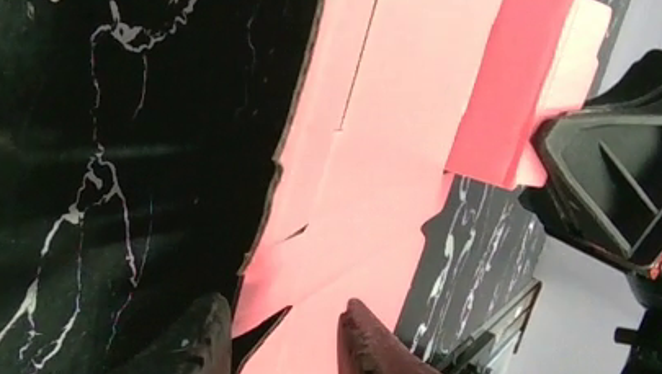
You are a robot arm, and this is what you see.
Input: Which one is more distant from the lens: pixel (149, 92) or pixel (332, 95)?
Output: Pixel (332, 95)
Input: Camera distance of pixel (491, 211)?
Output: Approx. 49.2 cm
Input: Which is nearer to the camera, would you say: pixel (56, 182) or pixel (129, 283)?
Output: Pixel (56, 182)
